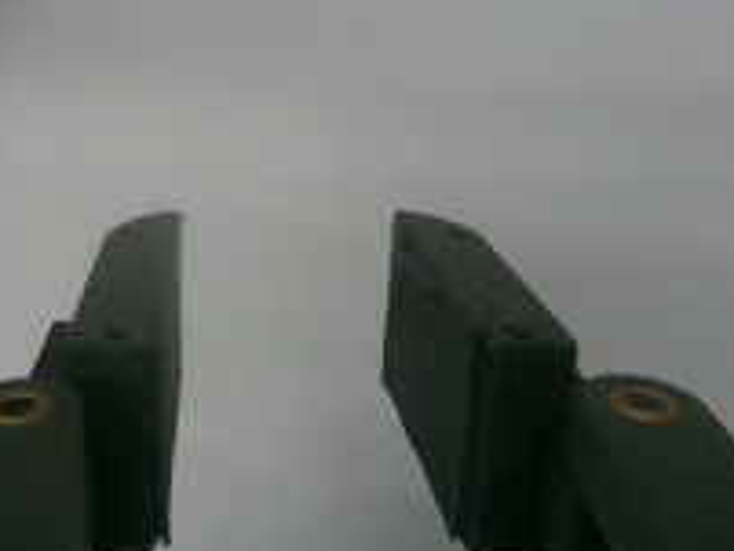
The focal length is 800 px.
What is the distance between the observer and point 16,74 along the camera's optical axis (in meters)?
0.215

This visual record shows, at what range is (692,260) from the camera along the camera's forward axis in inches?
5.65

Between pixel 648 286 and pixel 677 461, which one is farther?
pixel 648 286

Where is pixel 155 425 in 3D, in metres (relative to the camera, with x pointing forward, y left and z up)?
(0.072, 0.020, -0.014)

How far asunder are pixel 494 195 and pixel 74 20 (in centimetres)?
14.0

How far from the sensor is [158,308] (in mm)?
78

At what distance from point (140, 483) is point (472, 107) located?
4.67 inches

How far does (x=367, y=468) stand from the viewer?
0.452 feet

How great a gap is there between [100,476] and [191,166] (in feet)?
0.387

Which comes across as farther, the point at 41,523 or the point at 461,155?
the point at 461,155

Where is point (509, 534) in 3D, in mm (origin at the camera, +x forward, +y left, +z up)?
(81, -13, -25)

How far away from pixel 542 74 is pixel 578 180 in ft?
0.090

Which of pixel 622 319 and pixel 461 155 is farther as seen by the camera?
pixel 461 155

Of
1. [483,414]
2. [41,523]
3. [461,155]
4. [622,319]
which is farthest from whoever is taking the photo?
[461,155]

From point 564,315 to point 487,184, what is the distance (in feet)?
0.101

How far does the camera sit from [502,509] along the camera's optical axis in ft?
0.263

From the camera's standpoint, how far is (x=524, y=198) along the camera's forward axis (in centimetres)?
15.6

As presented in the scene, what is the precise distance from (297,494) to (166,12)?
0.139 meters

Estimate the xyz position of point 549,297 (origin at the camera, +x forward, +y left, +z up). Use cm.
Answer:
(14.6, -3.0, -0.4)

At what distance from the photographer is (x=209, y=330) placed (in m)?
0.158

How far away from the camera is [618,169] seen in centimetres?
15.5

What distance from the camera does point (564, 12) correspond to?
0.176 metres

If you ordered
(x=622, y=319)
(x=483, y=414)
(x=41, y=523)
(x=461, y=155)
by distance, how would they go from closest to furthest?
(x=41, y=523), (x=483, y=414), (x=622, y=319), (x=461, y=155)
